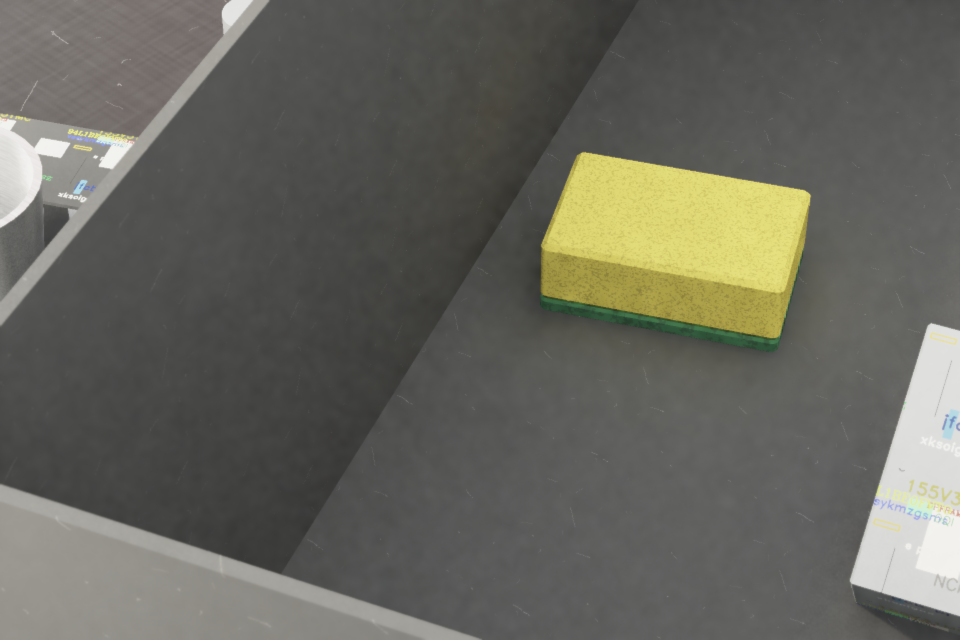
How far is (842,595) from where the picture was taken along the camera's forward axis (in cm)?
75.8

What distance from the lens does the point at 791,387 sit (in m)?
0.829

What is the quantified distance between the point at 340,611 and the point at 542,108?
46.3 centimetres

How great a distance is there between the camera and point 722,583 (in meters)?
0.762

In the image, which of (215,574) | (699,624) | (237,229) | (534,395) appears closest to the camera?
(215,574)

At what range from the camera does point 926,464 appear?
72.8cm

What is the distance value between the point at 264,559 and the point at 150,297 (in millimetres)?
161

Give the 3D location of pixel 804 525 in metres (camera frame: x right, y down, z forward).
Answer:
(0.111, 0.070, 0.780)

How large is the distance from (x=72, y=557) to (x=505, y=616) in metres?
0.274

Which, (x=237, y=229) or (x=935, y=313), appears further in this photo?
(x=935, y=313)

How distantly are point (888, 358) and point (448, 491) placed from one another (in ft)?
0.571

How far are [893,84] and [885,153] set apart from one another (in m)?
0.047

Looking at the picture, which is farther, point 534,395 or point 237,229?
point 534,395

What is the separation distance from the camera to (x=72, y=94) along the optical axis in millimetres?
963

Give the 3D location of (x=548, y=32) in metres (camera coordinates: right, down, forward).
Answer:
(0.027, -0.112, 0.891)

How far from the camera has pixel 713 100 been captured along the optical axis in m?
0.953

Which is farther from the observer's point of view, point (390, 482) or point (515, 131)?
point (515, 131)

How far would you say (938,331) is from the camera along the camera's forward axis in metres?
0.741

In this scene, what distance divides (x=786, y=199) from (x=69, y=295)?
364 millimetres

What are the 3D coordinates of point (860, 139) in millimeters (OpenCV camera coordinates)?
(155, -74, 934)

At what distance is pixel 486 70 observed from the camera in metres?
0.830

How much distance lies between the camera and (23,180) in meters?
0.801

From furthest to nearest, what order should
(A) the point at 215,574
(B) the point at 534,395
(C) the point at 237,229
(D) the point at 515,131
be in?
1. (D) the point at 515,131
2. (B) the point at 534,395
3. (C) the point at 237,229
4. (A) the point at 215,574
